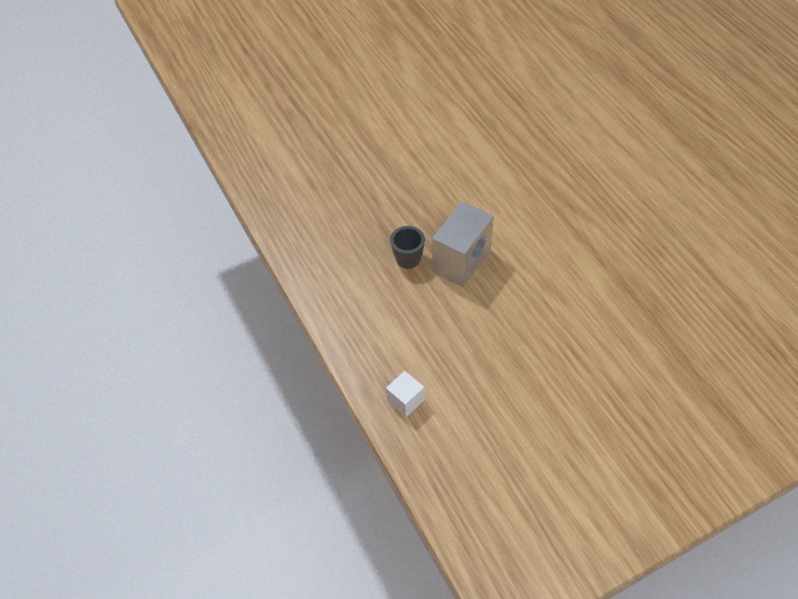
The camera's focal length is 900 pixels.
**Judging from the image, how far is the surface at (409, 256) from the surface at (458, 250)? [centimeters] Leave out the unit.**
7

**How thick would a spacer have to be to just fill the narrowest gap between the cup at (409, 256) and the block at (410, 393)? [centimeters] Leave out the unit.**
17

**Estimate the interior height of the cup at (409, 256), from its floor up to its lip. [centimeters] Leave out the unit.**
3

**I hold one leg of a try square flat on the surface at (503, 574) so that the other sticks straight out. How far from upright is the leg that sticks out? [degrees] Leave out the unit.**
0

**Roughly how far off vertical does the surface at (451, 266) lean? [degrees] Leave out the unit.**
0

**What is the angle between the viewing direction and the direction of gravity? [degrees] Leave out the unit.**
35

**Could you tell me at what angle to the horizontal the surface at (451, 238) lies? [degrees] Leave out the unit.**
1

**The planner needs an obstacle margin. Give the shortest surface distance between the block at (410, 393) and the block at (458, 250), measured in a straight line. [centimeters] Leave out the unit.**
16

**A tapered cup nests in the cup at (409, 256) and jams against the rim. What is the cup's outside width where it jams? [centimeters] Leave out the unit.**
4

